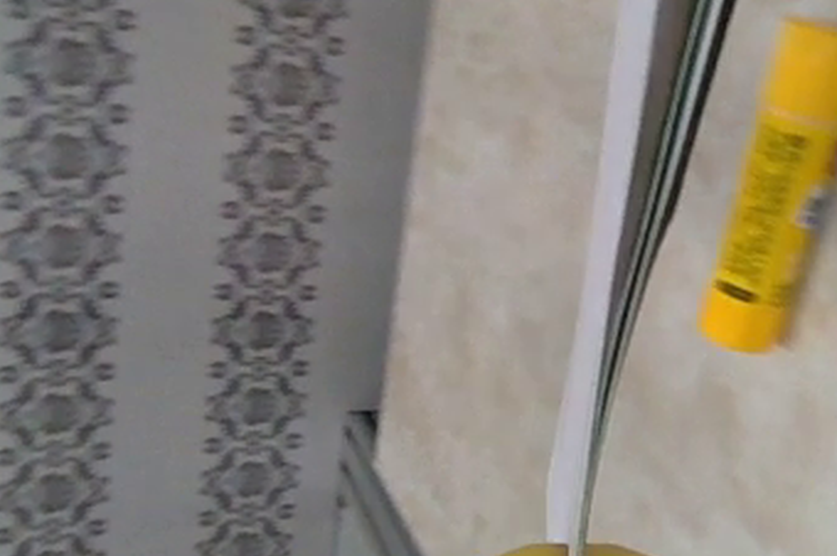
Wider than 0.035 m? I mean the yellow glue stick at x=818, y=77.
no

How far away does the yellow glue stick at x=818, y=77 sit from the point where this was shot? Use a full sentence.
From the viewpoint of this photo, the yellow glue stick at x=818, y=77 is 0.259 m away.

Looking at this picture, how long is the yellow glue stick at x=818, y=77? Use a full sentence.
The physical length of the yellow glue stick at x=818, y=77 comes to roughly 0.095 m.

